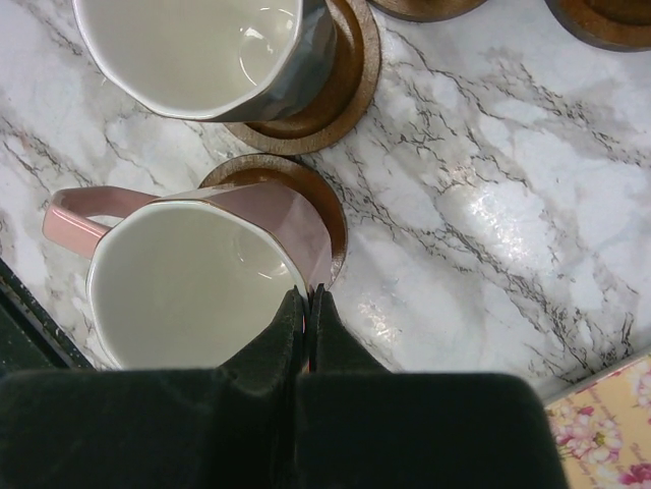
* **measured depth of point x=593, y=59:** 21.6 cm
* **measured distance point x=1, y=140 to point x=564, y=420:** 45.0 cm
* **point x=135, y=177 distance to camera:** 28.3 cm
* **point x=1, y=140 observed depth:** 29.4 cm
